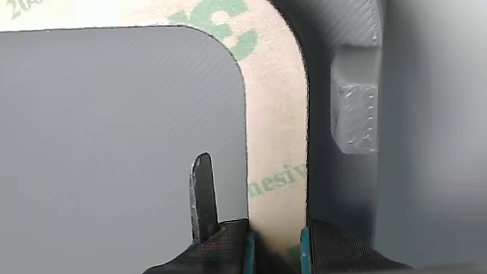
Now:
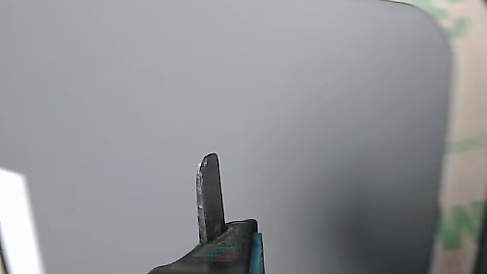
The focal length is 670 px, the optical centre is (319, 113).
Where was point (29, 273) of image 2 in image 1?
out of view
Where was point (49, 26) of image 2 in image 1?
out of view
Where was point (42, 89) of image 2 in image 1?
out of view
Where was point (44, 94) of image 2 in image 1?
out of view
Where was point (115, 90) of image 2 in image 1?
out of view
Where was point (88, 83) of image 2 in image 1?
out of view
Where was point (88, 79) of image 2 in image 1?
out of view
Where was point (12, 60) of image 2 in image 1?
out of view
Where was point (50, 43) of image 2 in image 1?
out of view
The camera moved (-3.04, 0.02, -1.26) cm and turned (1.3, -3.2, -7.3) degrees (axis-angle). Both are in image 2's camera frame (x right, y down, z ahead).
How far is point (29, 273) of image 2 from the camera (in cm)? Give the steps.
Match in image 1: out of view, so can't triangulate
Estimated depth ~ 20.1 cm
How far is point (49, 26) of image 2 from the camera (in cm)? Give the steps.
Match in image 1: out of view, so can't triangulate
Estimated depth ~ 15.7 cm
